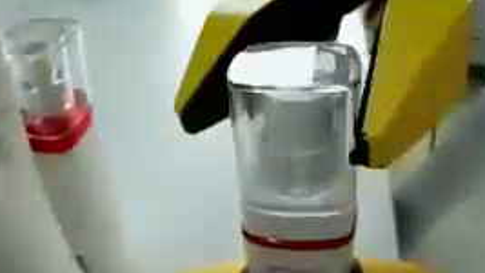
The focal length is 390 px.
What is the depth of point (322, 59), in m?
0.08
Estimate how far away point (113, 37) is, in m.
0.54
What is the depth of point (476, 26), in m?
0.11
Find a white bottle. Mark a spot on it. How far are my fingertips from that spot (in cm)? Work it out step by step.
Where the fingertips would meet: pixel (291, 231), depth ≈ 12.4 cm
White bottle: pixel (293, 91), depth ≈ 7.3 cm
Forward = object depth − fingertip depth = 7.3 − 12.4 = -5.1 cm
Right of the fingertips ≈ 0.1 cm
Down from the fingertips ≈ -4.9 cm
Distance = √(forward² + right² + down²) = √((-5.1)² + 0.1² + (-4.9)²) = 7.1 cm
